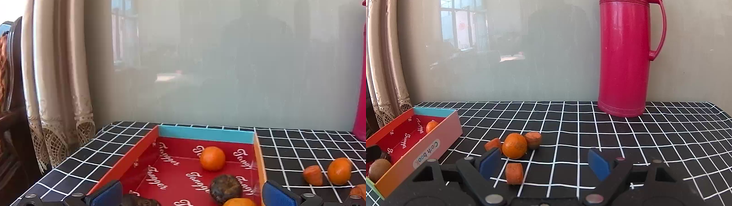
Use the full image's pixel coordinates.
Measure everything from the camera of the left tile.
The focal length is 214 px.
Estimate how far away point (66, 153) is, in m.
0.523
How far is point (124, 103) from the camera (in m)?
0.589
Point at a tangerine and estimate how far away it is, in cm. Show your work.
Pixel: (212, 158)
Edges: (199, 158), (225, 158)
Apparent span = 225 - 199 = 26 px
Real span: about 3.9 cm
Distance from the camera = focal length * real span / apparent span = 214 * 3.9 / 26 = 32.1 cm
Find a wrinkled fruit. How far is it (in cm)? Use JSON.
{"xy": [225, 189], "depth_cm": 23.9}
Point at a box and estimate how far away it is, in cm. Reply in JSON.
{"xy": [259, 158], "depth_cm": 25.1}
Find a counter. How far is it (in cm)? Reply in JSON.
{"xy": [288, 145], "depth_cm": 40.4}
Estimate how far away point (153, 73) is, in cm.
54.5
